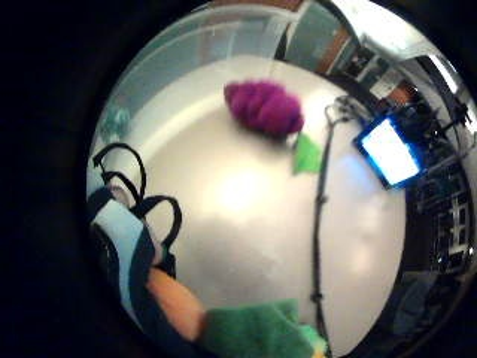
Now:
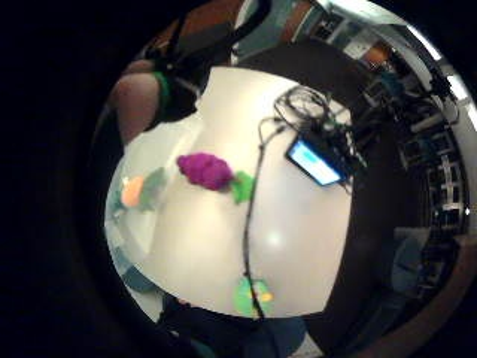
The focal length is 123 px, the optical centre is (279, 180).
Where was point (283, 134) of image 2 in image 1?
[349, 124]
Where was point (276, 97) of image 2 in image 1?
[335, 97]
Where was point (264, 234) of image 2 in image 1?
[331, 236]
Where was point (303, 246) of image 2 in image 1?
[368, 261]
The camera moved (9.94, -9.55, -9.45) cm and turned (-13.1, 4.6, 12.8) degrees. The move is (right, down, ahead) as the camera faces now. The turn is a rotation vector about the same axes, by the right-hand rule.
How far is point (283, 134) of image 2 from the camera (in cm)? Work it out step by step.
In image 1: (349, 124)
Lens distortion: too large to triangulate
Estimated depth: about 31.3 cm
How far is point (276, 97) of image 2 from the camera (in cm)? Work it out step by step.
In image 1: (335, 97)
Lens distortion: too large to triangulate
Estimated depth: about 34.3 cm
